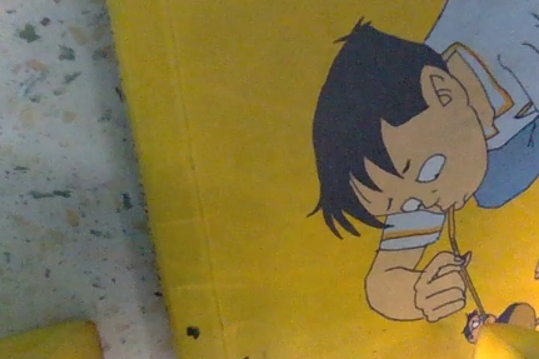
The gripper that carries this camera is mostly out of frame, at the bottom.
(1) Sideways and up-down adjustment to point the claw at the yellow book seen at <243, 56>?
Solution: left by 7 millimeters, up by 54 millimeters
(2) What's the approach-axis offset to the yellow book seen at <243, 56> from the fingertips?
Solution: approx. 8 millimeters
